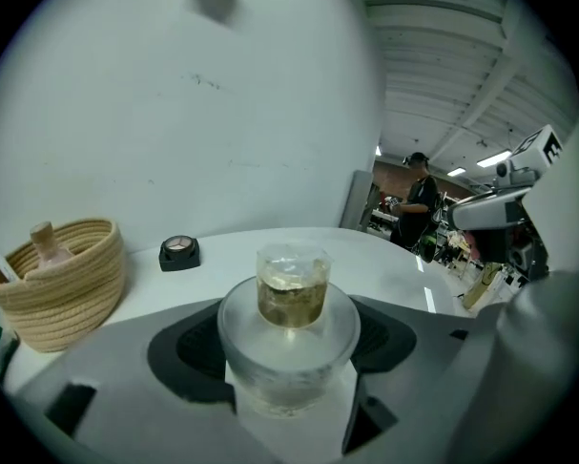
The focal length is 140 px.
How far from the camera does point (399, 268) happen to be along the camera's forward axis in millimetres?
333

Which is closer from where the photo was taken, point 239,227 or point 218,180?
point 218,180

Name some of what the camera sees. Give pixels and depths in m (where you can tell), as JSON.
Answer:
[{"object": "small frosted bottle", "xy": [293, 294]}, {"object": "black box", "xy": [181, 255], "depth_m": 0.191}, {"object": "basket", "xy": [55, 284]}]

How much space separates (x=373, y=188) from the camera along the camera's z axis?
113.8cm

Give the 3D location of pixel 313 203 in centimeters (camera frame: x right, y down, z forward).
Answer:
(11.2, -13.1, 66.0)

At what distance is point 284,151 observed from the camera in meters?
0.393

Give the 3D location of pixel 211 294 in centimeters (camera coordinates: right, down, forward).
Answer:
(-10.8, 8.8, 17.8)

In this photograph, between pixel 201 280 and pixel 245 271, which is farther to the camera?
pixel 245 271

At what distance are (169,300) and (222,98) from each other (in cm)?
35.7

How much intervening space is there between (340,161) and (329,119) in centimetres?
26.6

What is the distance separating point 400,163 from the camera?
3.931 m

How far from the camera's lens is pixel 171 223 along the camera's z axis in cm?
23.0

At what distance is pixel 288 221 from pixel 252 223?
0.177 meters

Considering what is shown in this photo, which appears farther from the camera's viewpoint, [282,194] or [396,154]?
[396,154]

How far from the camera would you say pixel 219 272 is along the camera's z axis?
0.719 ft

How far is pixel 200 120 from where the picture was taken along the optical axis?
196mm

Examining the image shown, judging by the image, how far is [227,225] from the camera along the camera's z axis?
0.340 metres

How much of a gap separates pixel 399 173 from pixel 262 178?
5754mm
